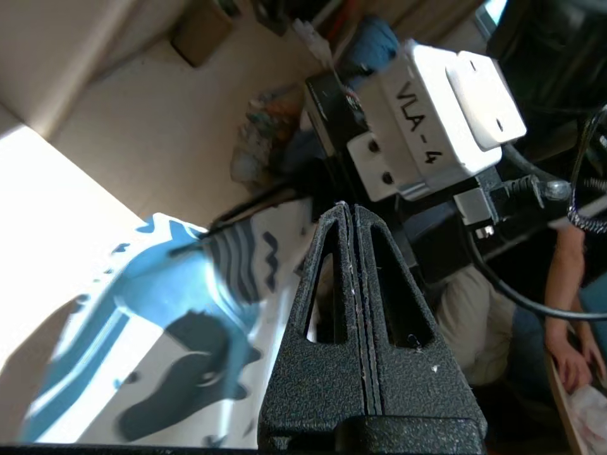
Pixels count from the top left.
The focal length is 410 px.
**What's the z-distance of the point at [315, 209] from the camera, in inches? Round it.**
Looks like 8 inches.

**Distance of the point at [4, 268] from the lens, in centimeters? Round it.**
That's 29 centimeters.

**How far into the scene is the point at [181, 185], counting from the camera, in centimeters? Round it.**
165 centimeters, roughly.

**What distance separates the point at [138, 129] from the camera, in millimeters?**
Somewhere near 1666 millimeters.

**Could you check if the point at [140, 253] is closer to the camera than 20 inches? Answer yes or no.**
Yes

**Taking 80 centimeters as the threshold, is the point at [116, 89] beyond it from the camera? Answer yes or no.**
Yes

